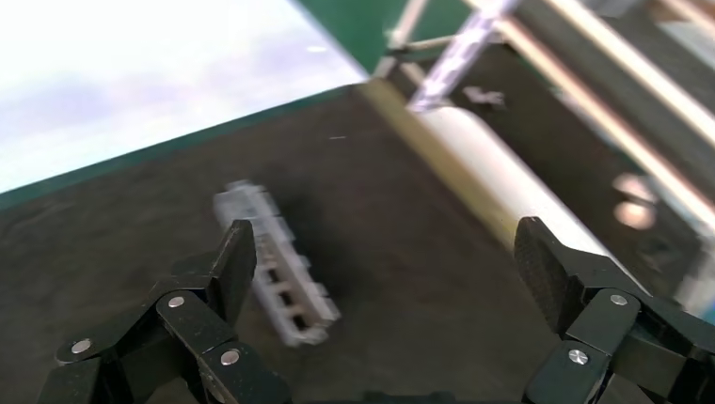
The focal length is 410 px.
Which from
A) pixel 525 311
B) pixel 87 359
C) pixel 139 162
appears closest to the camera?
pixel 87 359

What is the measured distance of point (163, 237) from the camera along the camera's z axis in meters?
0.313

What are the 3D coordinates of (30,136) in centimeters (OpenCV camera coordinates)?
(-31.8, -6.4, 39.7)

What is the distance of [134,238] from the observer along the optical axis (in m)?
0.304

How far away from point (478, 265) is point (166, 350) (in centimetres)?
37.0

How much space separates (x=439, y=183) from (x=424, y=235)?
0.081 metres

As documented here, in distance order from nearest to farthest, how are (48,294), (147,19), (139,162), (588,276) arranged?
1. (588,276)
2. (48,294)
3. (139,162)
4. (147,19)

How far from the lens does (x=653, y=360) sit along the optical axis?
0.097 metres

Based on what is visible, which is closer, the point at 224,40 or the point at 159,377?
the point at 159,377

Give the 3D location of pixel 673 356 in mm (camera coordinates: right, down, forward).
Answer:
(74, 36, 94)

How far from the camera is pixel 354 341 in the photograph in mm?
329

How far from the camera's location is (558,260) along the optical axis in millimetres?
124

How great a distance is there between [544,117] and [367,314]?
1.415 meters

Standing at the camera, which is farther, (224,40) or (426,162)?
(224,40)

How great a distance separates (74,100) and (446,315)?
45.3 cm

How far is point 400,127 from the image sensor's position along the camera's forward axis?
0.494m

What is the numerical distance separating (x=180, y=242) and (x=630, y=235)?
1499 mm

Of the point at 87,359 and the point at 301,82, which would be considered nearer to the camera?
the point at 87,359

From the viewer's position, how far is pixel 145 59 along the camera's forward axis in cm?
52.6

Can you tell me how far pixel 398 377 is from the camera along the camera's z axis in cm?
32.9

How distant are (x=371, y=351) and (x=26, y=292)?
0.242m

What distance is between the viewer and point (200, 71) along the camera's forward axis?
1.833 ft

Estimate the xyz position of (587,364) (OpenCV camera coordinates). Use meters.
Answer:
(0.046, 0.032, 0.080)
